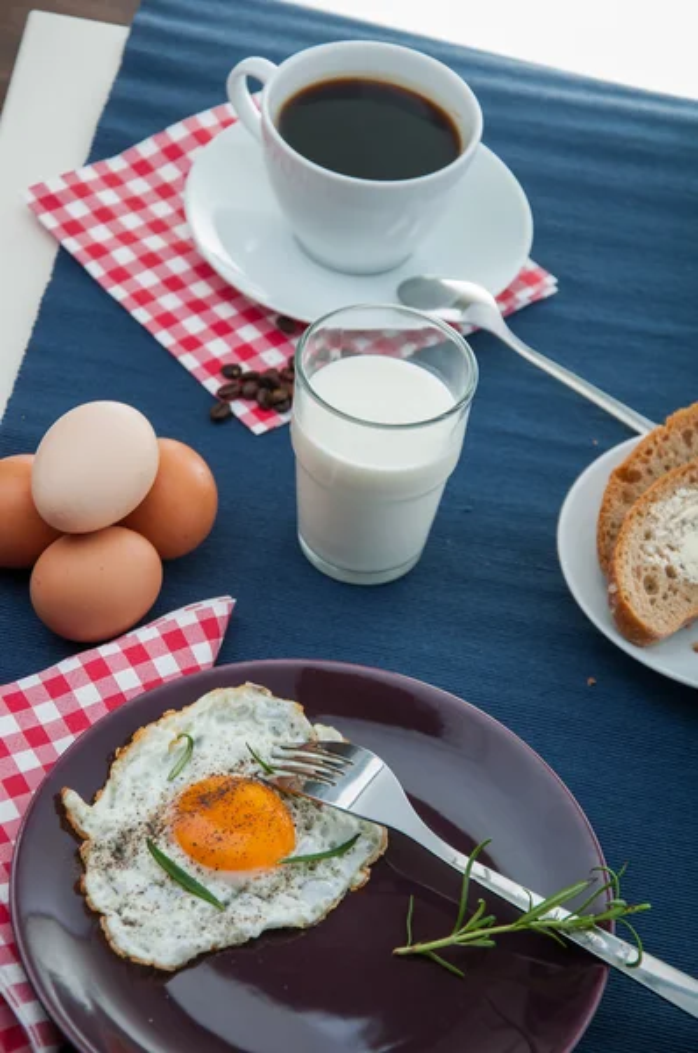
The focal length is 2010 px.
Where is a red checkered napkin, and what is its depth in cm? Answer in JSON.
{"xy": [169, 262], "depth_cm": 93.0}
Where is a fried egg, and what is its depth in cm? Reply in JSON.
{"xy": [213, 832], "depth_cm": 70.8}
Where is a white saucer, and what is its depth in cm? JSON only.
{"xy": [321, 290], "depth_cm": 90.6}
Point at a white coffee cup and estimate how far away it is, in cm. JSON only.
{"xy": [348, 199], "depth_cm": 86.2}
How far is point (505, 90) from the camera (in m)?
1.03
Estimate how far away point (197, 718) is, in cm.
74.0
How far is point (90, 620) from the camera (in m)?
0.78
